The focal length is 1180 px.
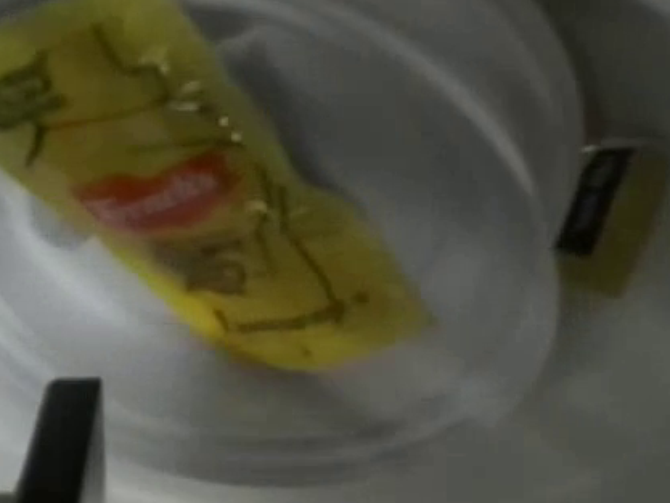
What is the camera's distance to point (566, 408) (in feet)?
0.626

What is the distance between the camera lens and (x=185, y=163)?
0.153 meters

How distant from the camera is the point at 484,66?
153 millimetres

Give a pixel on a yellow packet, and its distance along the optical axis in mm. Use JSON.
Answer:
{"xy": [174, 187], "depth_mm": 156}

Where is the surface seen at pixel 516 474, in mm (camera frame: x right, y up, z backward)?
(29, -36, -195)

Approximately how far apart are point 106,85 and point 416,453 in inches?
3.46

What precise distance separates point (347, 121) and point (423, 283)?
31 mm

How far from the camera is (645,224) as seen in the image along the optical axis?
17.6cm

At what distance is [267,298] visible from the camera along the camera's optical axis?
17.5 centimetres

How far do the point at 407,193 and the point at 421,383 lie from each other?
38 millimetres

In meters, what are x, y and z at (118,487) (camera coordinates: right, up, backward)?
(-0.038, -0.041, -0.202)

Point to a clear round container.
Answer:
(433,164)

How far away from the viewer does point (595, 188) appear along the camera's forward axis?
176 millimetres

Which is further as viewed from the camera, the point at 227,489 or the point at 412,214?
the point at 227,489

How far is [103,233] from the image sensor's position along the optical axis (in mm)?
163

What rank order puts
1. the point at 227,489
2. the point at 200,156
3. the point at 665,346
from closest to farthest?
the point at 200,156
the point at 665,346
the point at 227,489

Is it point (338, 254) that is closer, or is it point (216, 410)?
point (338, 254)

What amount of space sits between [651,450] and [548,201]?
4.5 cm

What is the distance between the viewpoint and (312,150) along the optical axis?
0.163 m
